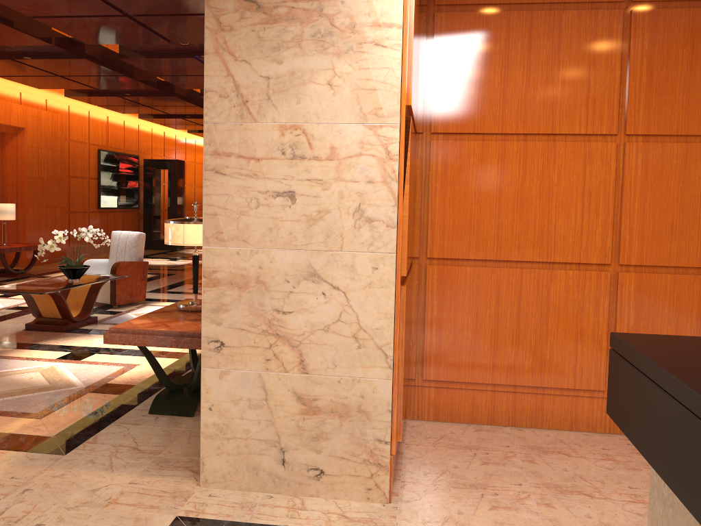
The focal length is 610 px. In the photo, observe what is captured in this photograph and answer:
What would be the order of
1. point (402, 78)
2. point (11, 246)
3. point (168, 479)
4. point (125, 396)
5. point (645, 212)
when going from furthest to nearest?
1. point (11, 246)
2. point (125, 396)
3. point (645, 212)
4. point (168, 479)
5. point (402, 78)

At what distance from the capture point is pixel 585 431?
3.89m

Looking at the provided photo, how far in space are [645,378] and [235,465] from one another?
231 centimetres

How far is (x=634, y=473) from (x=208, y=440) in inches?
89.8

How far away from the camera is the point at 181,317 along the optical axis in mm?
4227

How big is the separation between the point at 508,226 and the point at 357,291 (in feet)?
4.65

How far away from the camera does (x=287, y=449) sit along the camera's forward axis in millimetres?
2945

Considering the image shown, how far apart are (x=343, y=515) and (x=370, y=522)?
0.44 feet

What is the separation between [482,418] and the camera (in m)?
3.96

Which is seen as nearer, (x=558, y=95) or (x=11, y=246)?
(x=558, y=95)

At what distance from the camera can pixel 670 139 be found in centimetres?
370

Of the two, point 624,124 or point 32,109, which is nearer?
point 624,124

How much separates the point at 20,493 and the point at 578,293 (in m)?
3.27

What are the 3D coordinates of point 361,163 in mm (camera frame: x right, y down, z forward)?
(53, -350, 2822)

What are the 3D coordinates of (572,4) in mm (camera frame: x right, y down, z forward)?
(1368, -1442, 3734)

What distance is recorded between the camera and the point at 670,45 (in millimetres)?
3655

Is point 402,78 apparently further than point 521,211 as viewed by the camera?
No

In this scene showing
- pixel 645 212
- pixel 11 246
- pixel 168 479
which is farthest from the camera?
pixel 11 246

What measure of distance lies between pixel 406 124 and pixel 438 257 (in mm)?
1255

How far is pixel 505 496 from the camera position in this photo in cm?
300

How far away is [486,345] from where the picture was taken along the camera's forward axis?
3.90m

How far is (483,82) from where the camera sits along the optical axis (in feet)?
12.5

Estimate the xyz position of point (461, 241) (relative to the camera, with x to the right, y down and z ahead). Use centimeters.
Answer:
(71, 2, 388)
